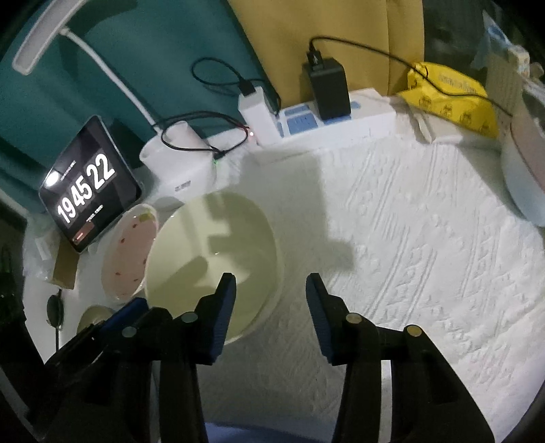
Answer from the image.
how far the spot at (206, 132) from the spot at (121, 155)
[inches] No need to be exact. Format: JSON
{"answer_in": 6}
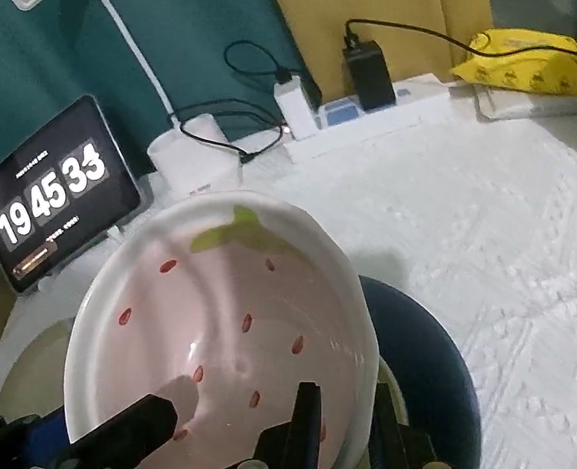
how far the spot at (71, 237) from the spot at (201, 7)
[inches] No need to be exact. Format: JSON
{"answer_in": 13}
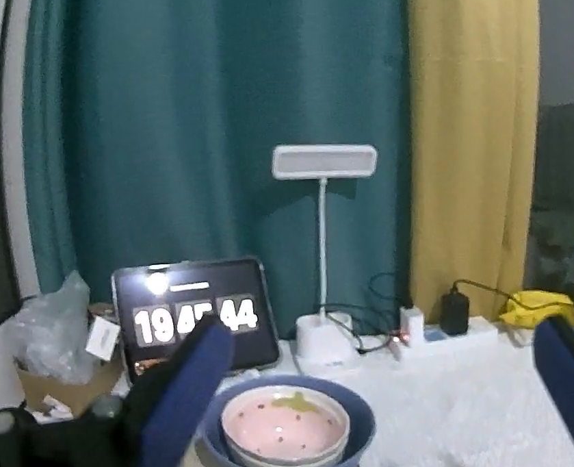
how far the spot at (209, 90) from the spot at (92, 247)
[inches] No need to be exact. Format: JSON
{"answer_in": 13}
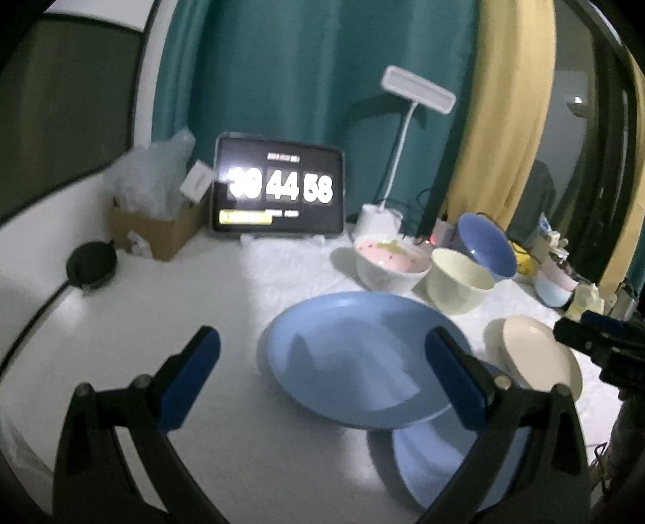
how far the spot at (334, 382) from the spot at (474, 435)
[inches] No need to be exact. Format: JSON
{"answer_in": 6}
